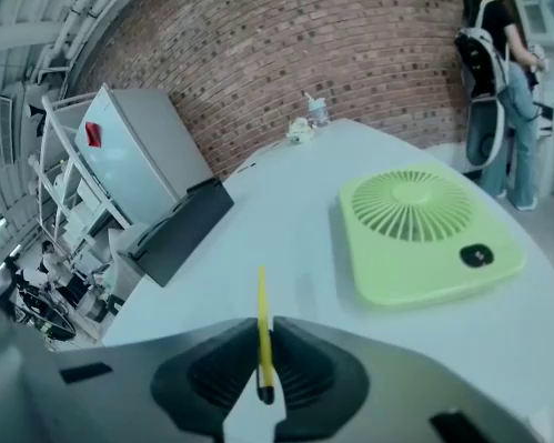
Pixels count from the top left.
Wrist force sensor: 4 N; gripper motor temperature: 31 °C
Query: Let me know whether the spot @ (420, 231) is farther from the camera than 20 cm.
Result: no
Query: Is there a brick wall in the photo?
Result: Yes, there is a brick wall in the background.
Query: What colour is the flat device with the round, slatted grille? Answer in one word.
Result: Green
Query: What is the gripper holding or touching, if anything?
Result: The gripper is holding a thin, upright yellow object between its dark fingers.
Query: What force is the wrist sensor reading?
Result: The wrist force sensor is reading 4 N.
